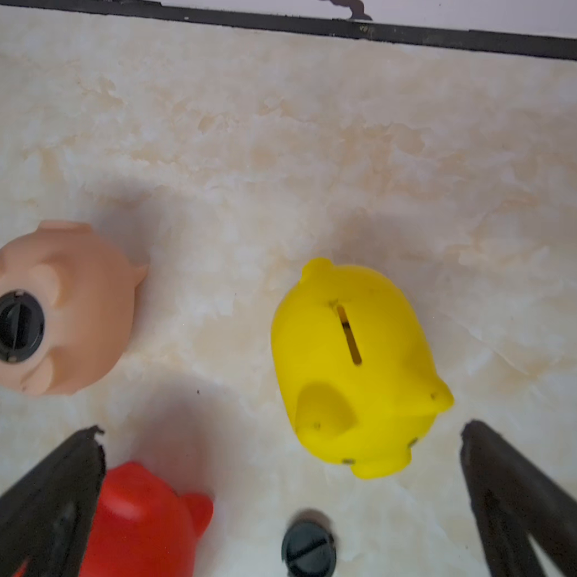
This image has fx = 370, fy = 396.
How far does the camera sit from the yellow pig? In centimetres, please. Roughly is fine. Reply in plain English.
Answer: The z-distance from the camera to the yellow pig is 19 cm.
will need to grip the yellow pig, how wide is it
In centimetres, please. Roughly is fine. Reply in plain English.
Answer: In reality, the yellow pig is 9 cm wide.
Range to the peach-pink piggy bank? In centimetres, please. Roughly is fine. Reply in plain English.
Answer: The distance from the camera to the peach-pink piggy bank comes out to 24 cm.
